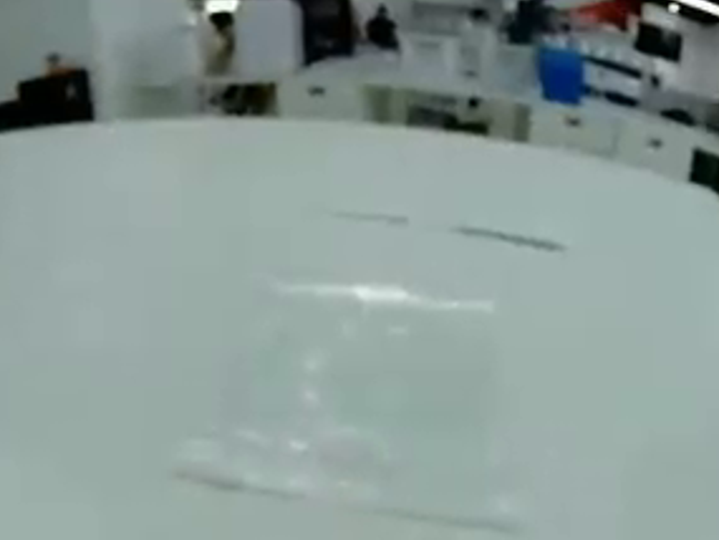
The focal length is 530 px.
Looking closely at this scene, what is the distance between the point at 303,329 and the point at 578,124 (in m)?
2.31

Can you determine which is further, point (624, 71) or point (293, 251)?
point (624, 71)

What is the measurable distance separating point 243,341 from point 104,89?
2489 mm

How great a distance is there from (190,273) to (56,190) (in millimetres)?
403

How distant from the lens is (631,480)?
249 mm

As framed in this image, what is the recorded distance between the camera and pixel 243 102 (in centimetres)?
269.5

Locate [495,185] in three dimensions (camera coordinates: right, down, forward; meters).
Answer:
(0.200, -0.123, 0.750)

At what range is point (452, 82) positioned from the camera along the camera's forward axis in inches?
96.05

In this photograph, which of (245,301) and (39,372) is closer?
(39,372)

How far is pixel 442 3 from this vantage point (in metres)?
5.18

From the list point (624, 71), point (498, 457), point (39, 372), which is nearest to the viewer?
point (498, 457)

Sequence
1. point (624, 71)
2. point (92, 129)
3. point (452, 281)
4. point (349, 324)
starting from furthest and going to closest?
point (624, 71) > point (92, 129) > point (452, 281) > point (349, 324)

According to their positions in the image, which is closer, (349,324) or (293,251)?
(349,324)

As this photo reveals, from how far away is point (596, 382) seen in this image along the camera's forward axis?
33.0 cm

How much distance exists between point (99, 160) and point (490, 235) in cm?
68.1

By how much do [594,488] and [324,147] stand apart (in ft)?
2.53

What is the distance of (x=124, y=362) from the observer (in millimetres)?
314

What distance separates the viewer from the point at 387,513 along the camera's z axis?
0.22m

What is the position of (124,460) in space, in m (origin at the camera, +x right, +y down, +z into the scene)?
(-0.115, 0.095, 0.235)

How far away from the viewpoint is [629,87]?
14.521 feet

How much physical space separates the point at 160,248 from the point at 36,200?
315 mm

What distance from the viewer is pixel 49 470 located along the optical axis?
22.0 centimetres

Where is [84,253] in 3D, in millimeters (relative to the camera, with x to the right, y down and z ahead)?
(-266, -21, 474)
